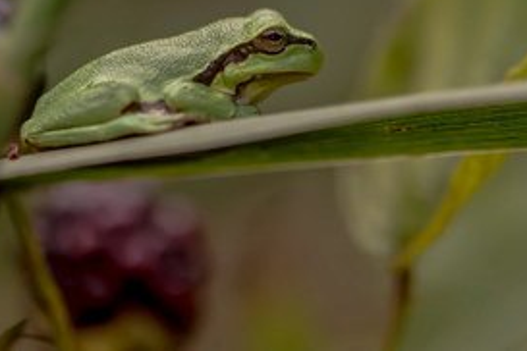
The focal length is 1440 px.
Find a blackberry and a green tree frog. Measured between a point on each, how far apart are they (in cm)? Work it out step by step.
Blackberry: at (124, 253), depth: about 17.3 cm
Green tree frog: at (176, 83), depth: about 15.7 cm
Gap in the image plane: about 2.2 cm
Depth gap = 17.3 - 15.7 = 1.6 cm
Total distance = sqrt(gap in the image plane^2 + depth gap^2) = sqrt(2.2^2 + 1.6^2) = 2.7 cm
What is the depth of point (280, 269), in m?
0.178
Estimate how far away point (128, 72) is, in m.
0.153
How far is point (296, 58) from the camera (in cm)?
16.5
